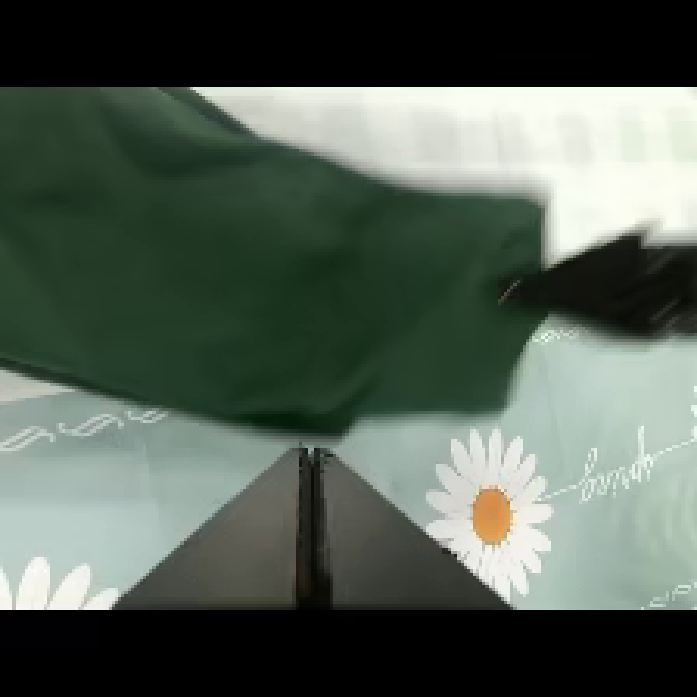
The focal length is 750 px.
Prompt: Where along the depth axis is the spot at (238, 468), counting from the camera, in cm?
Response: 41.2 centimetres

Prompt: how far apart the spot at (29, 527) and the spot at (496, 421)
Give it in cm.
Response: 31.2 centimetres

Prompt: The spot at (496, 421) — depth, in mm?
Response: 522 millimetres

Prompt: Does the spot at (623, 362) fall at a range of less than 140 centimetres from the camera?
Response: yes

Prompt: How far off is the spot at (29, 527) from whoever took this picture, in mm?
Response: 351 millimetres

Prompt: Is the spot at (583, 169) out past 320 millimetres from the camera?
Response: yes

